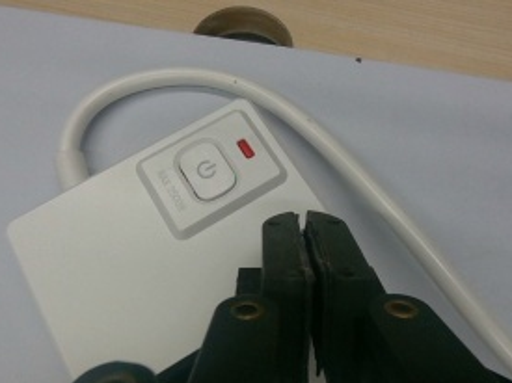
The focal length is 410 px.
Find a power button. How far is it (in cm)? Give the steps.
Location: (207, 171)
Opposite edges: (189, 180), (224, 159)
Apparent size = √((224 - 189)² + (180 - 159)²) = 41 px
Actual size ≈ 1.2 cm
Depth = focal length · actual size / apparent size = 410 · 1.2 / 41 = 12.0 cm
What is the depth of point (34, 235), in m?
0.117
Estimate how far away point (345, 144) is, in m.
0.153
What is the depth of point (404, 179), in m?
0.149
